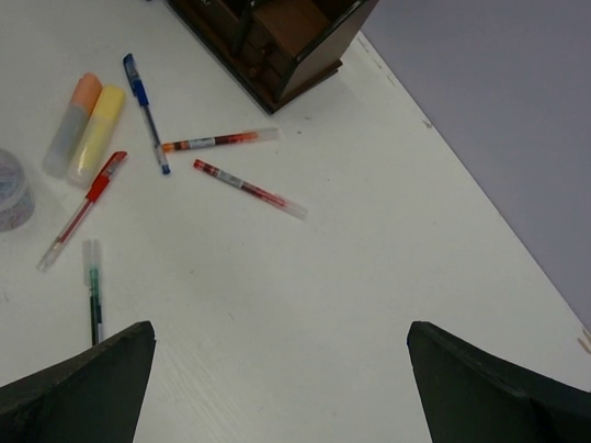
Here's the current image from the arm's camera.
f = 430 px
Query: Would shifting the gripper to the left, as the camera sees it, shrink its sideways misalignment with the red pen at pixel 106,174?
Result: Yes
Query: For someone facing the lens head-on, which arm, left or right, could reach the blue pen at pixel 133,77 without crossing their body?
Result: Right
